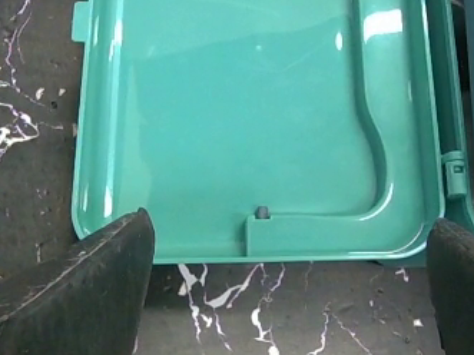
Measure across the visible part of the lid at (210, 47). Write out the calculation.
True size ≈ 15.6 cm
Edge pixels: (86, 47), (427, 47)
Apparent size = 427 - 86 = 341 px
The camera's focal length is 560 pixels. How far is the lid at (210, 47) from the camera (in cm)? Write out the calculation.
Distance from the camera = focal length × true size / apparent size = 560 × 15.6 / 341 = 25.6 cm
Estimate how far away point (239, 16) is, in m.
0.28
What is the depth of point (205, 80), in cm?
27.0
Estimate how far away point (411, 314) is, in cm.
35.6
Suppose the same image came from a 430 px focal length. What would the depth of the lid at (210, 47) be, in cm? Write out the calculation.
Distance from the camera = focal length × true size / apparent size = 430 × 15.6 / 341 = 19.7 cm
